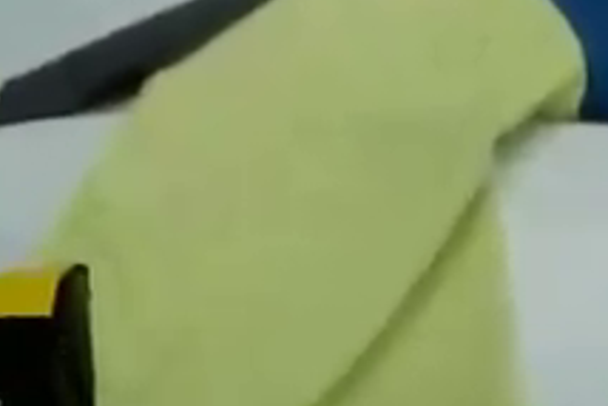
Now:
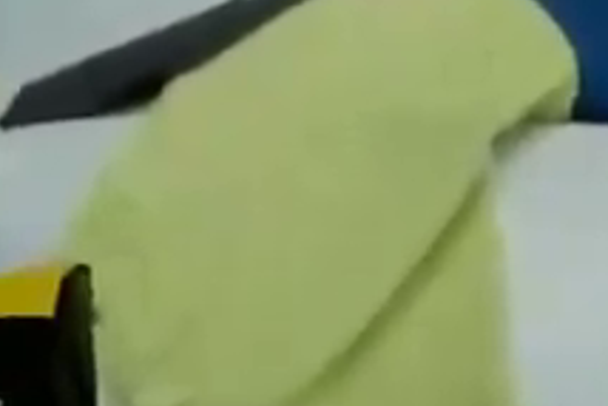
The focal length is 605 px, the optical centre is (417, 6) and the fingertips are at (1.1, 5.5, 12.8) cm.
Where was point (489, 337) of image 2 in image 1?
[496, 363]
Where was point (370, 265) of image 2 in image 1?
[365, 281]
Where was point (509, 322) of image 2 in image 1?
[517, 345]
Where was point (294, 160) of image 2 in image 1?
[281, 162]
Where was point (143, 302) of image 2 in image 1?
[126, 320]
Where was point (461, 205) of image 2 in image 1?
[464, 214]
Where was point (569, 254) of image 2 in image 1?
[580, 268]
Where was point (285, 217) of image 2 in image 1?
[273, 226]
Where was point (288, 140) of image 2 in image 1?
[275, 140]
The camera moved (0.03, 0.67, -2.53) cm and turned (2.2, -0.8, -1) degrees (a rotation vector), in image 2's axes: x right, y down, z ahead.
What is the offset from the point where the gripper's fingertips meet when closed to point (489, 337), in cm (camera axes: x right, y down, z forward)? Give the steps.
Match in image 1: (496, 363)
Lens distortion: too large to triangulate
Depth ≈ 21.4 cm
Right of the camera ≈ 2.9 cm
Down from the camera ≈ 13.2 cm
From the fingertips = (right, down, depth) - fingertips = (2.9, 13.2, 21.4) - (1.1, 5.5, 12.8) = (1.8, 7.7, 8.6) cm
Is that point where the fingertips would close? no
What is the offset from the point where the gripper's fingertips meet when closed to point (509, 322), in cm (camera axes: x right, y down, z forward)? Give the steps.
Match in image 1: (517, 345)
Lens distortion: too large to triangulate
Depth ≈ 21.9 cm
Right of the camera ≈ 3.7 cm
Down from the camera ≈ 12.8 cm
From the fingertips = (right, down, depth) - fingertips = (3.7, 12.8, 21.9) - (1.1, 5.5, 12.8) = (2.6, 7.3, 9.1) cm
Is that point where the fingertips would close? no
